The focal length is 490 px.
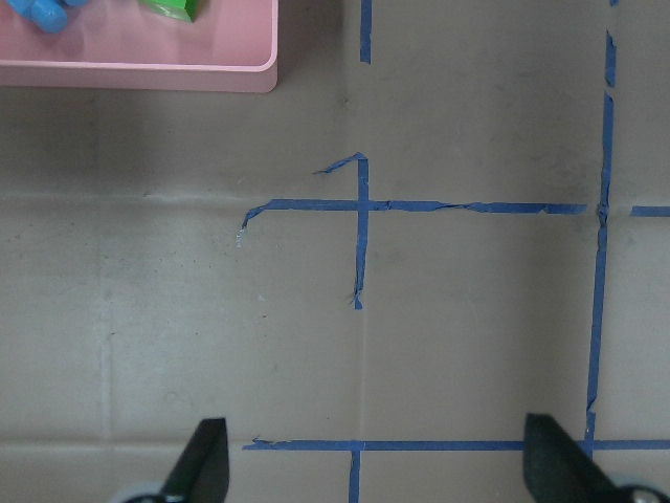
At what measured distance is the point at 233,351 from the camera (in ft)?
1.57

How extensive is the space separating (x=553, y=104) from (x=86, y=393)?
53.6 centimetres

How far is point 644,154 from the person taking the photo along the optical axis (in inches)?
18.76

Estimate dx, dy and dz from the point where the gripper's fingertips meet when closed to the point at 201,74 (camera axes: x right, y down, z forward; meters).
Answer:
(-0.117, -0.195, 0.219)

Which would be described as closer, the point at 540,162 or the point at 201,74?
the point at 201,74

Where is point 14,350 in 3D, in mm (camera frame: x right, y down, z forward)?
(-316, 97, 473)

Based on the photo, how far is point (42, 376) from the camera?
0.48 meters

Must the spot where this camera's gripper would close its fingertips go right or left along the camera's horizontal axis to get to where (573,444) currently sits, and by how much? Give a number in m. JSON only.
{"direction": "right", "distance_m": 0.049}

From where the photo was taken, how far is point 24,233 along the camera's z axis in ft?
1.52

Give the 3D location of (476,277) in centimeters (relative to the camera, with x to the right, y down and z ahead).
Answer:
(13.8, 2.5, 48.1)

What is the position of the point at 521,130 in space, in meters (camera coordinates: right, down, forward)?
(0.179, -0.117, 0.471)

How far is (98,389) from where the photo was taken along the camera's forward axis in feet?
1.57

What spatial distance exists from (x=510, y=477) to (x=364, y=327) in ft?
0.71

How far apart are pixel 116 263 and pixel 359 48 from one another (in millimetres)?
310

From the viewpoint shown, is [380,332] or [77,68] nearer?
[77,68]

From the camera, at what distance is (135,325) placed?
47.5 cm

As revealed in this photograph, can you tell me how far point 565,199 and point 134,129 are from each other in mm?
421

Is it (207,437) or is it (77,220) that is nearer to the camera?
(207,437)

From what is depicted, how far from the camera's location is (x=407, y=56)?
1.516 feet

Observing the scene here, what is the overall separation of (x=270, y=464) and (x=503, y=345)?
262mm

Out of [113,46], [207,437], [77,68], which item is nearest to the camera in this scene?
[207,437]

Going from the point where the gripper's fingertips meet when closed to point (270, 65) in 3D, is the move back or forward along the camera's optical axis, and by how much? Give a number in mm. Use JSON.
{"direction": "forward", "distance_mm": 200}

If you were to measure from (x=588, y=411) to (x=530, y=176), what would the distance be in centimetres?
24.7

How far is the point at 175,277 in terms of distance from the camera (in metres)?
0.47

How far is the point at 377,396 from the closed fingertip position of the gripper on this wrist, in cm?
34.0

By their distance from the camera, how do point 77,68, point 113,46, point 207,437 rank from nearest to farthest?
point 207,437 < point 77,68 < point 113,46

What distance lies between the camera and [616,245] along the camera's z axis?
18.98 inches
